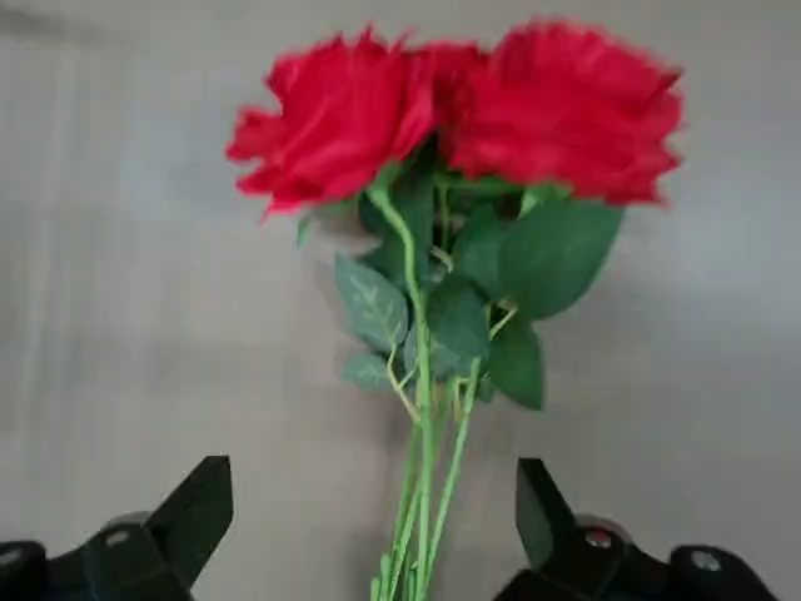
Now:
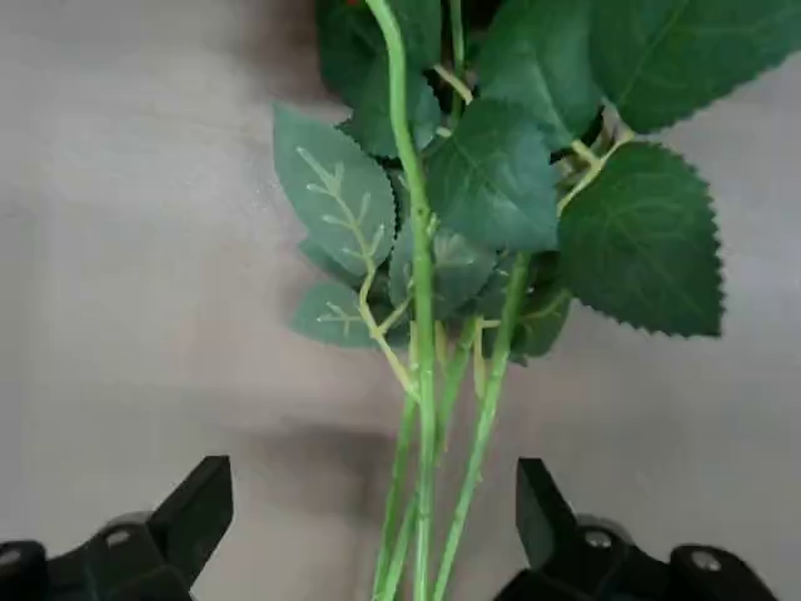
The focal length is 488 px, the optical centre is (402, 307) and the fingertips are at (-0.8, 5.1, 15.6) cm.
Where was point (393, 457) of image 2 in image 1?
[406, 457]
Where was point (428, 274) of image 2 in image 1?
[426, 356]
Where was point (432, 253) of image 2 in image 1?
[428, 345]
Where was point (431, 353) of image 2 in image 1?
[429, 399]
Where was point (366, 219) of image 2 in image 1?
[391, 316]
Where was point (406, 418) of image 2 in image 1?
[413, 435]
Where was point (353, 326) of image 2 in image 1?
[381, 379]
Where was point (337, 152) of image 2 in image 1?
[374, 281]
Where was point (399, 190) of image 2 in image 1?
[411, 307]
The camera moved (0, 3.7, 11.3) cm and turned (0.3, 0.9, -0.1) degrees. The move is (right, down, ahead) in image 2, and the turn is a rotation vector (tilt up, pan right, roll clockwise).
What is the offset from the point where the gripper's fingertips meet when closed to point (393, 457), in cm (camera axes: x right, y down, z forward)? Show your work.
Match in image 1: (406, 457)
Lens distortion: small
Without the rotation = (406, 457) rotated by (-0.3, -0.9, 0.1) degrees = (398, 460)
Parallax in x = 398 - 393 = 5 px, too small to triangulate
Depth ≈ 19.9 cm
Right of the camera = (x - centre x) × depth / focal length = (393 - 402) × 19.9 / 488 = -0.4 cm
Down from the camera = (y - centre y) × depth / focal length = (457 - 307) × 19.9 / 488 = 6.1 cm
Offset = (right, down, depth) - fingertips = (-0.4, 6.1, 19.9) - (-0.8, 5.1, 15.6) = (0.4, 1.0, 4.3) cm
Would the fingertips close on that exact spot? no
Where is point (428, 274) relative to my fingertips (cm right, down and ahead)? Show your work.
Match in image 1: (426, 356)
Lens distortion: small
Without the rotation = (426, 356) rotated by (-0.3, -0.9, 0.1) degrees = (418, 359)
Parallax in y = 359 - 274 = 85 px
Pixels from centre = 359 - 307 = 52 px
Depth = (focal length × move down - pixels from centre × move ahead) / parallax = (488 × 3.7 - 52 × 11.3) / 85 = (1805.6 - 587.6) / 85 = 1218 / 85 = 14.3 cm
Right of the camera = (x - centre x) × depth / focal length = (428 - 402) × 14.3 / 488 = 0.8 cm
Down from the camera = (y - centre y) × depth / focal length = (274 - 307) × 14.3 / 488 = -1.0 cm
Offset = (right, down, depth) - fingertips = (0.8, -1.0, 14.3) - (-0.8, 5.1, 15.6) = (1.6, -6.1, -1.3) cm
Would the fingertips close on that exact spot? no
